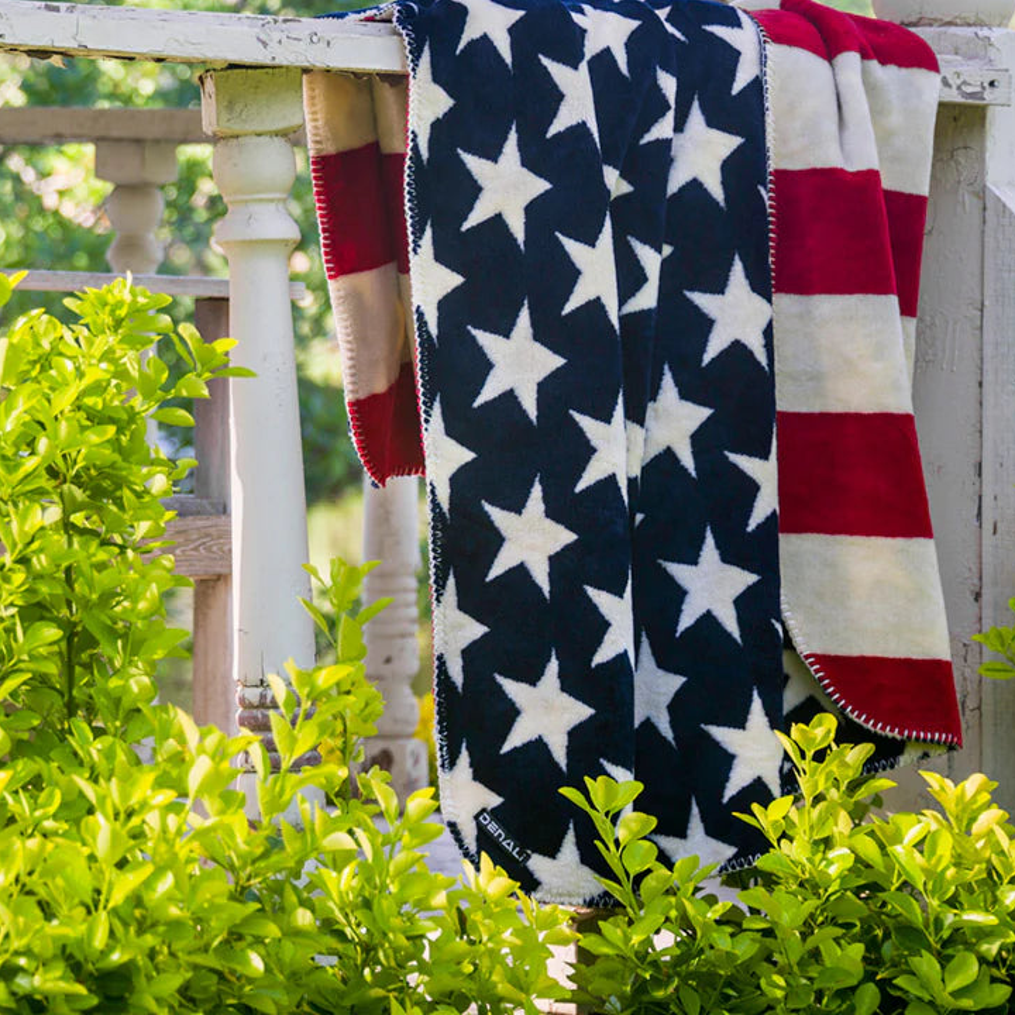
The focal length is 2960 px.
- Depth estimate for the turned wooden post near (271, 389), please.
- Approx. 2.77 meters
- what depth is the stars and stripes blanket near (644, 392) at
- Approx. 2.87 meters
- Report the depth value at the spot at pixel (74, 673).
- Approx. 2.50 meters
